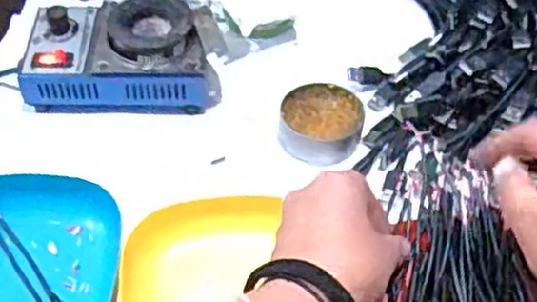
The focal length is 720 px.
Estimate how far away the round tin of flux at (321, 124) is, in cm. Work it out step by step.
Endpoints: (278, 124), (364, 124)
Real size ≈ 6.6 cm
Size in pixels = 364 − 278 = 86 px
Depth = focal length × real size / size in pixels = 720 × 6.6 / 86 = 55.3 cm
